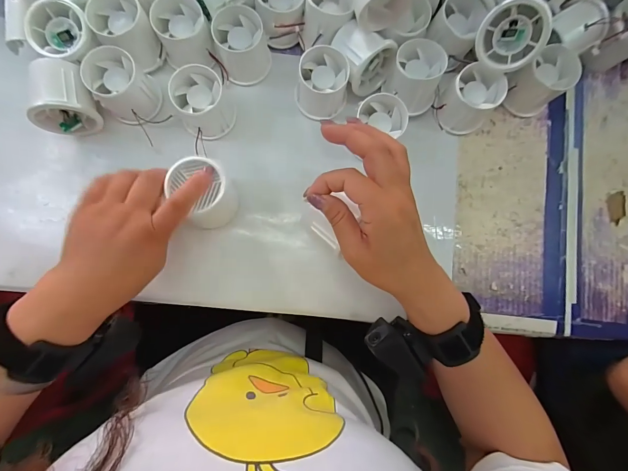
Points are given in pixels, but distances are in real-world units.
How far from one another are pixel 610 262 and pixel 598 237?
0.102 ft

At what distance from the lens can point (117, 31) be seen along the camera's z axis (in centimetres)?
29.5

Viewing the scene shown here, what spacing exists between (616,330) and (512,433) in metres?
0.200

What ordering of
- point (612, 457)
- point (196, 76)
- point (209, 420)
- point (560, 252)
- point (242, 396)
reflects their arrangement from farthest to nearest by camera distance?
point (612, 457), point (560, 252), point (196, 76), point (242, 396), point (209, 420)

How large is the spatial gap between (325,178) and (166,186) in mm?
150

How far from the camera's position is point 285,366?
1.025 ft

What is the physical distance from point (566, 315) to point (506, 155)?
0.192 m

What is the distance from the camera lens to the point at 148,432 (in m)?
0.184

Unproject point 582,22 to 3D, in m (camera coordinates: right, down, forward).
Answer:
(0.279, -0.221, 0.313)

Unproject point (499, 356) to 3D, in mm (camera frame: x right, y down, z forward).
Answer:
(168, 110, 274)

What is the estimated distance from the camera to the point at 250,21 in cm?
31.0

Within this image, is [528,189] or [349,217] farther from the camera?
[528,189]

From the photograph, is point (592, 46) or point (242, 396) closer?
point (242, 396)

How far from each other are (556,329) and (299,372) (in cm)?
28.9

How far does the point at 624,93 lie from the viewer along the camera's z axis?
0.367m

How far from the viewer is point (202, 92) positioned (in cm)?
30.1

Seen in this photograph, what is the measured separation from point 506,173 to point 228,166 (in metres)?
0.315

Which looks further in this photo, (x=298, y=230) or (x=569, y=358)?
(x=569, y=358)

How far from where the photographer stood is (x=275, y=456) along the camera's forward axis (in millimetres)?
184

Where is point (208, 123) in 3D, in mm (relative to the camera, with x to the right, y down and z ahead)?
(-111, -118, 317)

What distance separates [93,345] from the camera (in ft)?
0.873

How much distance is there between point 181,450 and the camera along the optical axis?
0.177 metres

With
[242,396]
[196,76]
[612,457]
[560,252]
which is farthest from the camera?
[612,457]
